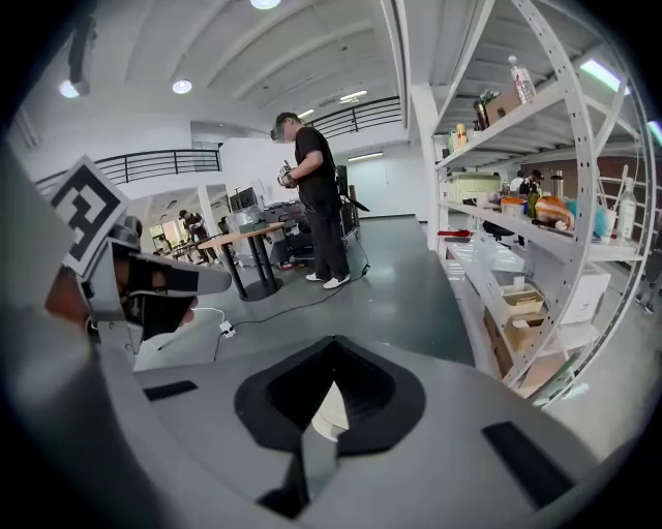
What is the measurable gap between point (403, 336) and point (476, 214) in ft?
2.856

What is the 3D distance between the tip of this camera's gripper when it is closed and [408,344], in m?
0.964

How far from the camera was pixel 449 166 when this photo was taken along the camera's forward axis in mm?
1370

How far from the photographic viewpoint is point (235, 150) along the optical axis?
11.455 ft

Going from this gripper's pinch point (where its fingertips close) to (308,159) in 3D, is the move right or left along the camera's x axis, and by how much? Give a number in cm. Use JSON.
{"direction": "left", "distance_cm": 17.1}

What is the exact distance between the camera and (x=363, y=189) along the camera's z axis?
4.930 meters

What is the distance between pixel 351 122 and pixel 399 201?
2.786m

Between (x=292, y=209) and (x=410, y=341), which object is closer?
(x=410, y=341)

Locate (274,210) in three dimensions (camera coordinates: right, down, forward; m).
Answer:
(-0.936, -0.817, 2.346)

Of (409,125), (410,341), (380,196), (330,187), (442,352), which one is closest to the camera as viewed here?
(442,352)

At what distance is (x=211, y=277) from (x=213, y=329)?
5.247 feet

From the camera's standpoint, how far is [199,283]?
120 mm

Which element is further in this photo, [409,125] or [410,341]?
[409,125]

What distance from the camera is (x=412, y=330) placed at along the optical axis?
3.020 ft

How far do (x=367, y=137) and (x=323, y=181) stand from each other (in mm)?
3511

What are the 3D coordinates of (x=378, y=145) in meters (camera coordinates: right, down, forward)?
(1.175, -3.075, 3.508)

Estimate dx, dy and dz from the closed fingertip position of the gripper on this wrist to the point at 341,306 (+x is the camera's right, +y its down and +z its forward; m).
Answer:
(0.079, 0.331, 1.203)

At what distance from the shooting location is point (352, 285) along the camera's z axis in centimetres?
158.7

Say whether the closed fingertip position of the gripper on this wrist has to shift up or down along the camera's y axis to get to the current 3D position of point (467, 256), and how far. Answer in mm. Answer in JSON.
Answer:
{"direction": "up", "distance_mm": 92}

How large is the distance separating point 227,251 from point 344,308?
4.339ft

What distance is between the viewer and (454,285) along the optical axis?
138.5 centimetres

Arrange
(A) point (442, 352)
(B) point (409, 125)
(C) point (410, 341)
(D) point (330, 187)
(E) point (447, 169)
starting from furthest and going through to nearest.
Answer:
(B) point (409, 125)
(E) point (447, 169)
(D) point (330, 187)
(C) point (410, 341)
(A) point (442, 352)

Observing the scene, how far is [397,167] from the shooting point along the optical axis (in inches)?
166.53

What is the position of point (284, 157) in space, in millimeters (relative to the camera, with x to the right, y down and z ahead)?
(-1086, -2331, 3060)

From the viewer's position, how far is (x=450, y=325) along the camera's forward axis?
855 millimetres

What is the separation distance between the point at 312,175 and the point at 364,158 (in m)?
4.393

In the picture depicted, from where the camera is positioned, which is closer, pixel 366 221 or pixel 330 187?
pixel 330 187
